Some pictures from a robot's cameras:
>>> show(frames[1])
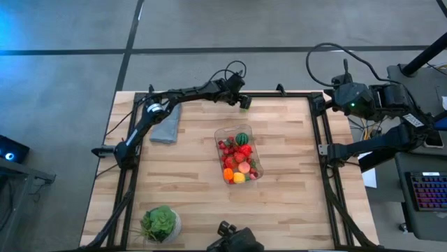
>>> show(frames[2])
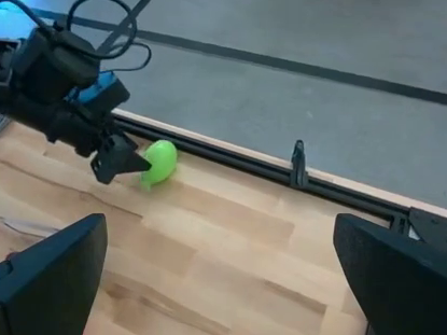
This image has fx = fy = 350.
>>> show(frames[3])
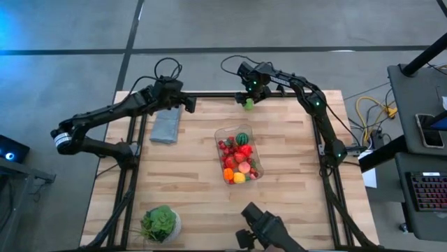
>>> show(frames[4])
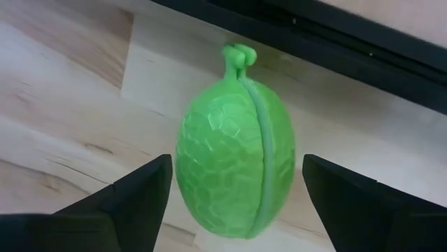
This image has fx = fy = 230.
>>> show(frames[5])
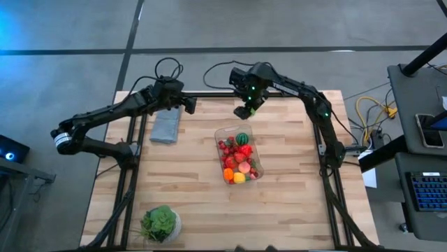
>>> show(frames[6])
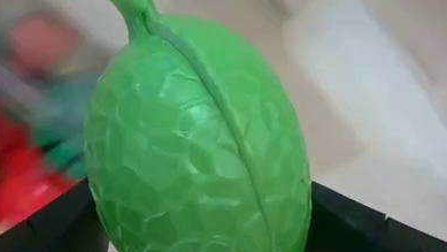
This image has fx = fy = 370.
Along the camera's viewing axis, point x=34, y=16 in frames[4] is twelve centimetres out.
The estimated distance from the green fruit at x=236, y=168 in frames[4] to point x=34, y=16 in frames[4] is thirteen centimetres.
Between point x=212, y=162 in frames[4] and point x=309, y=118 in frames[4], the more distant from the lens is point x=309, y=118 in frames[4].
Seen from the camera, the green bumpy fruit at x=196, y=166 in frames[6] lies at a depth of seven centimetres.
